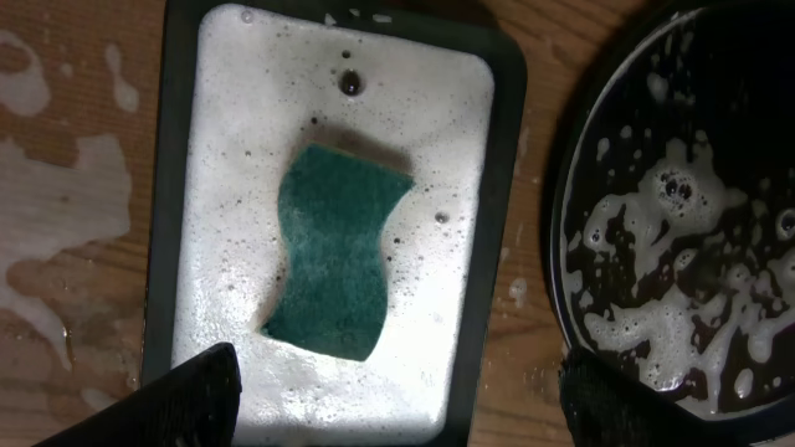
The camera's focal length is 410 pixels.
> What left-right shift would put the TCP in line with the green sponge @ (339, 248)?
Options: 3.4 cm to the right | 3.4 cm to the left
3.4 cm to the left
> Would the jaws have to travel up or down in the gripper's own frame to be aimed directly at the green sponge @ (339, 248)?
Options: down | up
down
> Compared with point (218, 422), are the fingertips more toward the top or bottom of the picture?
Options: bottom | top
top
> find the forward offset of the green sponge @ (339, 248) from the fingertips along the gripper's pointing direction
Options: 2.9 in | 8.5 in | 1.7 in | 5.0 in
5.0 in
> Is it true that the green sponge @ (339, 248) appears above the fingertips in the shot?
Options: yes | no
yes
